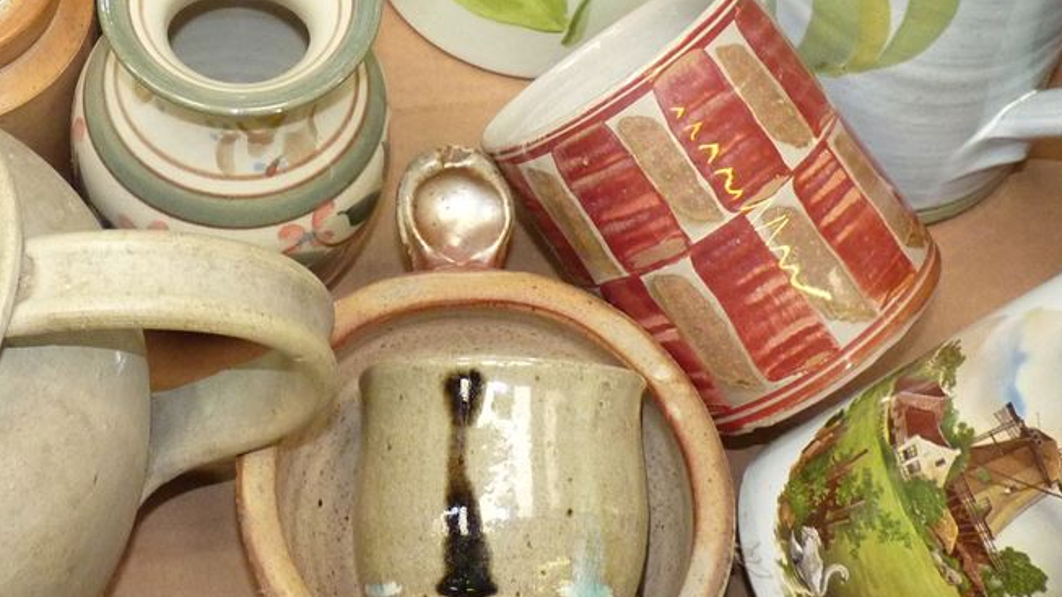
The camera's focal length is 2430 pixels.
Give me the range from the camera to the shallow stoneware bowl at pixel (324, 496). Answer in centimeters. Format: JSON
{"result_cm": 75.3}
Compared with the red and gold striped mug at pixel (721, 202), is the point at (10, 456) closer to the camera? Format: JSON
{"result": true}
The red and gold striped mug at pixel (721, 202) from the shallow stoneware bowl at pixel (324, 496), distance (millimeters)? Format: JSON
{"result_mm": 154}
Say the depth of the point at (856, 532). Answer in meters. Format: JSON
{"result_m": 0.700}
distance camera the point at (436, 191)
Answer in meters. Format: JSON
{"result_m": 0.798}
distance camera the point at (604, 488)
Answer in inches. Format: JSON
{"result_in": 27.4}
